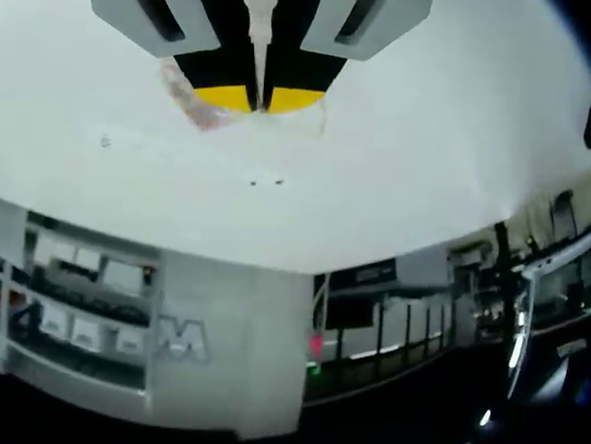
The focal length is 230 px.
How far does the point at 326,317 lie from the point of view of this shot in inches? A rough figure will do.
83
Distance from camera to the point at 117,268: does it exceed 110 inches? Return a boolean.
false
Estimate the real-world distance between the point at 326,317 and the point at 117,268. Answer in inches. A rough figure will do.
74
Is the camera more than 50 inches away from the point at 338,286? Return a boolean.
true
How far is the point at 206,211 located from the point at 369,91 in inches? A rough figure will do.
13
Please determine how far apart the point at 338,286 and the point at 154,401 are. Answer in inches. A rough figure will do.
78
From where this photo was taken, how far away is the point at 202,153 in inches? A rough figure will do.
9
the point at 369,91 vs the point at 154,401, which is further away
point at 154,401
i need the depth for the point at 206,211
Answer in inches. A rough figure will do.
15
